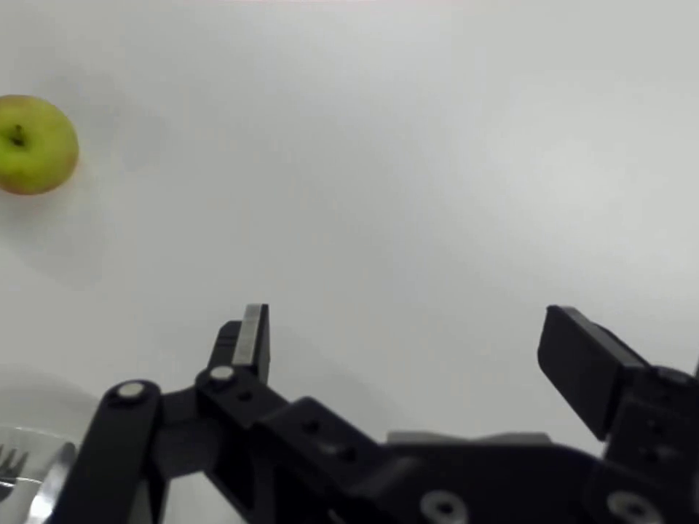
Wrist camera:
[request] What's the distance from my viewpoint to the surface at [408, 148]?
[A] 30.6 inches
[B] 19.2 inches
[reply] B
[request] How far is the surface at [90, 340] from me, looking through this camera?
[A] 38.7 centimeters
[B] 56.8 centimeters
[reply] A
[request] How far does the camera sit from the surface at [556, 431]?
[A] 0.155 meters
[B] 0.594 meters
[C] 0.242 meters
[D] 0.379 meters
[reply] B
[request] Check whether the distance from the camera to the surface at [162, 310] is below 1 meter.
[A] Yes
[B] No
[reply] A
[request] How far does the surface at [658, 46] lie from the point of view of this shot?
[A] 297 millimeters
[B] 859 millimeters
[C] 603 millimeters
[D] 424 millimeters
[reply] C
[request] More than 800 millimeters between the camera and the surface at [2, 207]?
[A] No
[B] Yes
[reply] A
